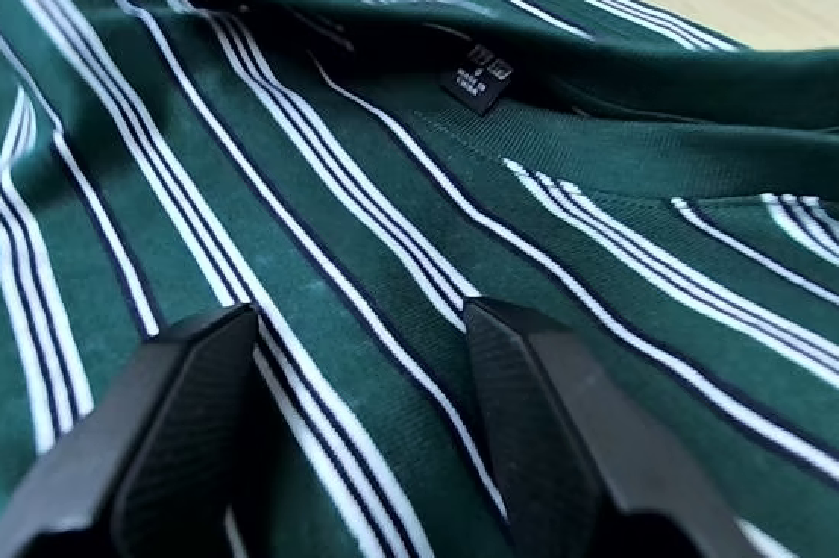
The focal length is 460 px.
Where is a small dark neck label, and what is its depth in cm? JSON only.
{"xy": [477, 79], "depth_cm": 13.4}
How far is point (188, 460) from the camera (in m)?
0.068
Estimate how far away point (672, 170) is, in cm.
11.5
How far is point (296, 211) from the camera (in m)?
0.118
